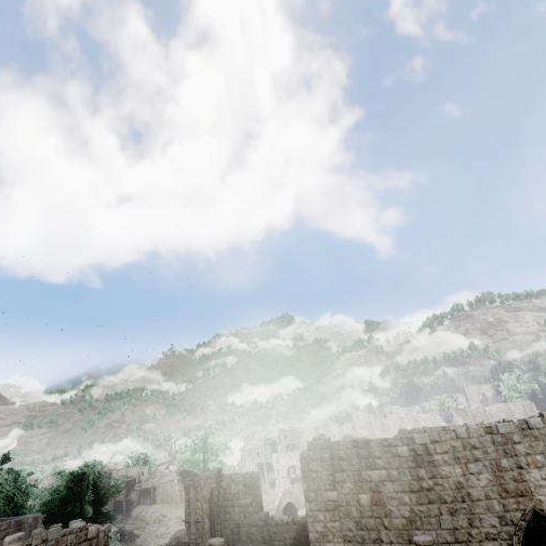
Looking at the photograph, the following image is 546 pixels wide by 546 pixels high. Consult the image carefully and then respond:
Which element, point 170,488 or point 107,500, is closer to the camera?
point 107,500

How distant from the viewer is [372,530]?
1294cm

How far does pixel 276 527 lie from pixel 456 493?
14.3 m

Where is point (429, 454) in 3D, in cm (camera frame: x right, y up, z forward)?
(612, -730, 1361)

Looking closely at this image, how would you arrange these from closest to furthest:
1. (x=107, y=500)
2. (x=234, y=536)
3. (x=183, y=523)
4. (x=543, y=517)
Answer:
(x=543, y=517) → (x=234, y=536) → (x=107, y=500) → (x=183, y=523)

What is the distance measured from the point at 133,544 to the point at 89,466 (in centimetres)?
3149

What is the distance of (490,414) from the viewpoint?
53007mm

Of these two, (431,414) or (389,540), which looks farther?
(431,414)

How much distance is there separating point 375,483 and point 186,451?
6605 centimetres

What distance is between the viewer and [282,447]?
71.4m

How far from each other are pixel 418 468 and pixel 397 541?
9.02ft

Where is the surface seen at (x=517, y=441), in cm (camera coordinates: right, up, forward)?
(901, -640, 1312)

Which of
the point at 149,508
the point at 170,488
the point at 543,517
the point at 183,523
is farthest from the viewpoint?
the point at 170,488

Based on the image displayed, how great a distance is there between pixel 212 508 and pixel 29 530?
12637 mm

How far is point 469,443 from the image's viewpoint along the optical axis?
44.1 feet

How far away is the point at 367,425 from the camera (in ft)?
192

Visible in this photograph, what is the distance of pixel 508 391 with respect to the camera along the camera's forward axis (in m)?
77.6

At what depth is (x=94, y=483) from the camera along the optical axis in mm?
29559

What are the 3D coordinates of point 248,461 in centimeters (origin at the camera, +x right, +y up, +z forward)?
(-541, -3949, 6835)

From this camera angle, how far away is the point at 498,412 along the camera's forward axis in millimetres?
52977

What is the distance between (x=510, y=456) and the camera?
12.9 meters

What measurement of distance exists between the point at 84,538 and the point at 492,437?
54.9ft

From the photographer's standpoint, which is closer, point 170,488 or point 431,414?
point 431,414
